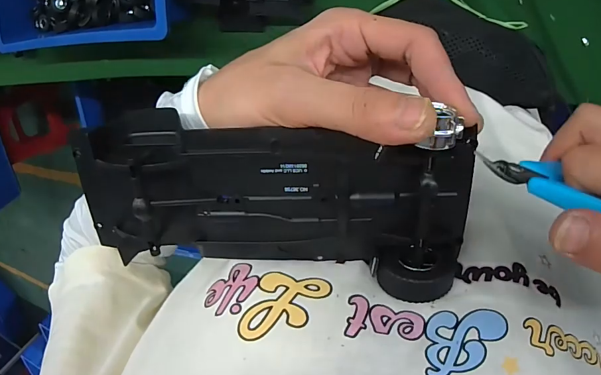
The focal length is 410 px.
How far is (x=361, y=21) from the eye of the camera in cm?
18.0

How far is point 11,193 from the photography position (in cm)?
155.4

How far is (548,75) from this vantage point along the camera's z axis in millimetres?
325

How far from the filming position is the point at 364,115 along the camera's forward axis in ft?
0.496

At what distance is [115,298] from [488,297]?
23.4 cm

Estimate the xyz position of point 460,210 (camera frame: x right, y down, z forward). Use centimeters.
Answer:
(7.7, 1.1, 18.6)

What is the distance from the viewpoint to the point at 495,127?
12.40 inches

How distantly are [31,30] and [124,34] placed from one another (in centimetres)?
37.7

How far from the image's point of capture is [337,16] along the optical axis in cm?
18.3

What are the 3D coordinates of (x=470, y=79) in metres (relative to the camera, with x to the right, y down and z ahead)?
(0.154, -0.097, 0.339)

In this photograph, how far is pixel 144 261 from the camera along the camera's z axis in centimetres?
30.5

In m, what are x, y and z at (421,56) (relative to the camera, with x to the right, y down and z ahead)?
(0.054, -0.057, 0.169)

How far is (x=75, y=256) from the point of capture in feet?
0.892

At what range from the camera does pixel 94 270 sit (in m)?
0.259
